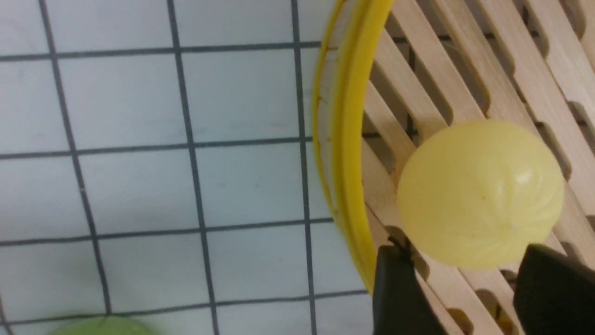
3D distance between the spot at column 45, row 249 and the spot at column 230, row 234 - 8.3cm
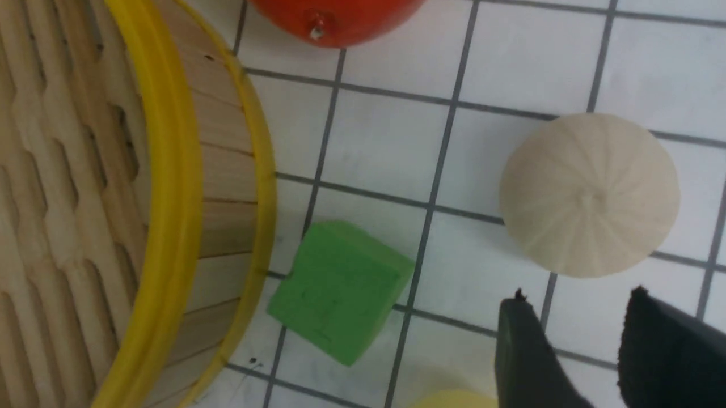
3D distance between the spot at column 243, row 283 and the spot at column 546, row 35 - 14.5cm
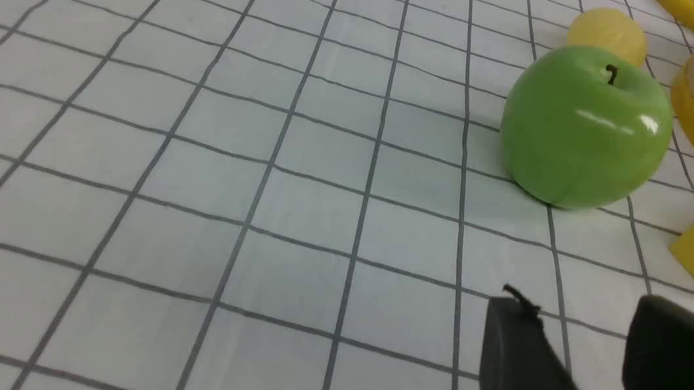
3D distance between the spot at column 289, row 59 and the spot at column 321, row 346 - 18.4cm
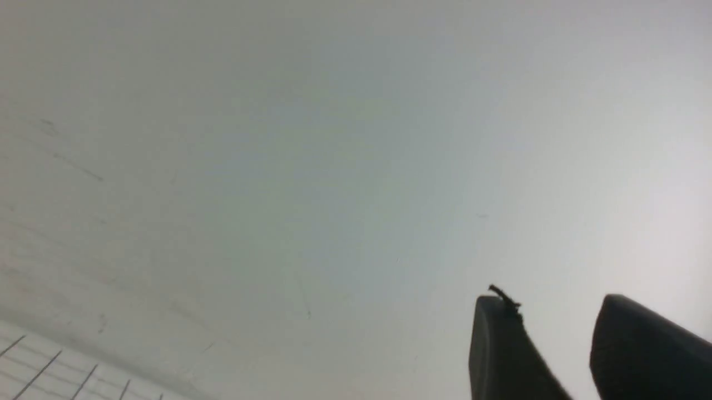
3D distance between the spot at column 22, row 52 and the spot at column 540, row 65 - 44.1cm
